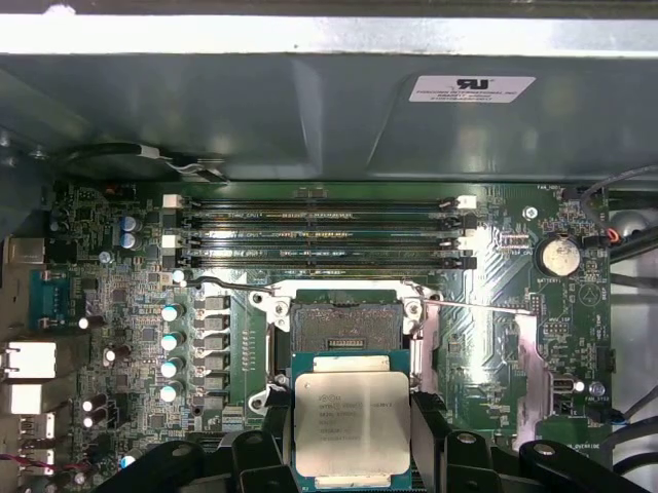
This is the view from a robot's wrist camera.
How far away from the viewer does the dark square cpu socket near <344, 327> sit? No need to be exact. 8 inches
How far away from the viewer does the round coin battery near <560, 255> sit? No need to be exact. 8 inches
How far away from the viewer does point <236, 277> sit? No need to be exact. 9 inches
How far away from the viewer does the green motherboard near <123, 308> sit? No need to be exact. 9 inches
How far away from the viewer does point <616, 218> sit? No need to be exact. 9 inches
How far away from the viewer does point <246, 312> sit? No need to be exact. 9 inches
